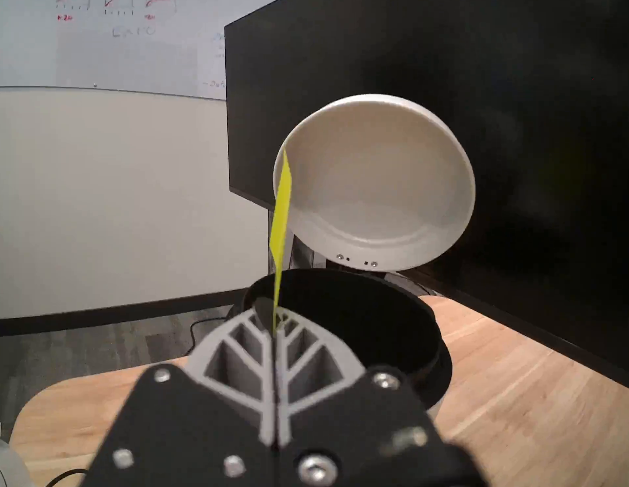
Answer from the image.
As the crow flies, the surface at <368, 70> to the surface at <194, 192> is one hundred forty-nine centimetres.
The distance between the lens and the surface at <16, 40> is ninety-three centimetres.
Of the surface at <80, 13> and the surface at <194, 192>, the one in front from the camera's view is the surface at <80, 13>.
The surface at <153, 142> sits one hundred forty-four centimetres from the camera.
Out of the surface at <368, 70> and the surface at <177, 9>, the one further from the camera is the surface at <177, 9>.
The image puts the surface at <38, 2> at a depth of ninety-two centimetres.
